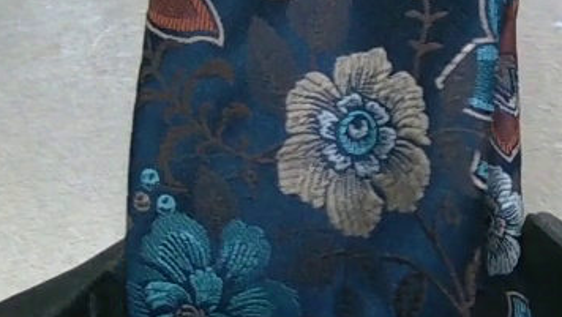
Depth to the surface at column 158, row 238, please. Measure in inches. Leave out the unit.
4.0
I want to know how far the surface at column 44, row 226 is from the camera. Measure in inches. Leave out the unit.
6.4
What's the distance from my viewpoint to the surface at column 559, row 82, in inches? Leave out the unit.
5.8
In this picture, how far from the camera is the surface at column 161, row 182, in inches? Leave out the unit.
4.0
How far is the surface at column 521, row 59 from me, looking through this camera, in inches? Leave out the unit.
5.8
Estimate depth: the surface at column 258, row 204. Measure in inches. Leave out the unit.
3.9
